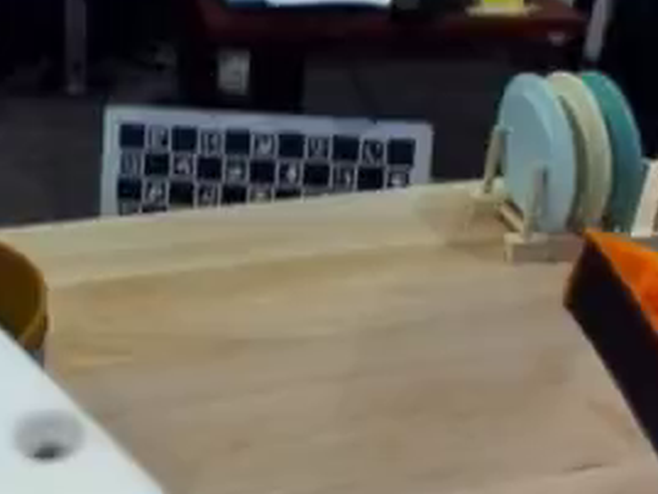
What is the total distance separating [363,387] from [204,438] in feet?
0.337

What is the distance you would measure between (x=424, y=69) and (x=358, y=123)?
2249 mm

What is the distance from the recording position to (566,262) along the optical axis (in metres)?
0.681

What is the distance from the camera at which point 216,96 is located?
2.721 m

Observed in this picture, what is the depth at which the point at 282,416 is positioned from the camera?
0.500 meters

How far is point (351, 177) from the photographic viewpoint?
1769 millimetres

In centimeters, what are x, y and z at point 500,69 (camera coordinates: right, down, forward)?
(71.9, -76.6, 400.7)

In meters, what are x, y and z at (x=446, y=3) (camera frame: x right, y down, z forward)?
(0.206, -0.440, 1.657)

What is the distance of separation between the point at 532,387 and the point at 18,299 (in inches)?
11.77

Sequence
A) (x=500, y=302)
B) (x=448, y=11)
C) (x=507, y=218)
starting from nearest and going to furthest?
(x=500, y=302) → (x=507, y=218) → (x=448, y=11)

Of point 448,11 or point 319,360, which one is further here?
point 448,11

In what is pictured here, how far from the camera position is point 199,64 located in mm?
2738

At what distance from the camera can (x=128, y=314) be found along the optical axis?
56.7 cm

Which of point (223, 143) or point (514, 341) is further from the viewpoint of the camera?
point (223, 143)

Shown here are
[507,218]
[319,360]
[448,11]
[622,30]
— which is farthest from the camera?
[622,30]

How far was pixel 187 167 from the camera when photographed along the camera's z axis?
1745mm

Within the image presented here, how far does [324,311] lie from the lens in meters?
0.594

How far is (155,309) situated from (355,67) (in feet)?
11.085

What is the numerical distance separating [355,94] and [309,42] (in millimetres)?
1999

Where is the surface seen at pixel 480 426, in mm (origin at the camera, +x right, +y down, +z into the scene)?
(80, 97, 513)

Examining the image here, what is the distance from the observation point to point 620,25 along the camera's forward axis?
8.822 ft

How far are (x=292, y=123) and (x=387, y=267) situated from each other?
112.3cm

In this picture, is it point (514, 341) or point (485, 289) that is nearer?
point (514, 341)
